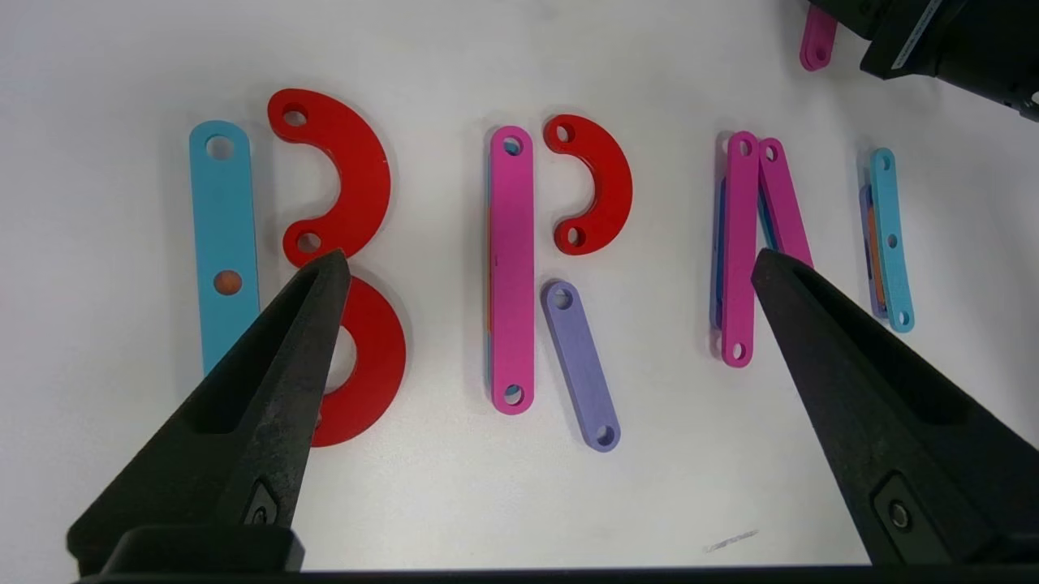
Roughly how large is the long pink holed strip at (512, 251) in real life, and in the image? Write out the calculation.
Actual size ≈ 13.0 cm
Opposite edges: (512, 126), (512, 414)
Size in pixels = 414 − 126 = 288 px
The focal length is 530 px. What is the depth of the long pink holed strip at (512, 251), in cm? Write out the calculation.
Distance = focal length × actual size ÷ size in pixels = 530 × 13.0 ÷ 288 = 23.9 cm
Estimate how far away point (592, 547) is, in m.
0.261
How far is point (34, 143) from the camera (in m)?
0.184
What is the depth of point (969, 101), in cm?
39.0
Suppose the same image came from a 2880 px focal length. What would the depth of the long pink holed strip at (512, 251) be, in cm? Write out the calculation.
Distance = focal length × actual size ÷ size in pixels = 2880 × 13.0 ÷ 288 = 130.0 cm
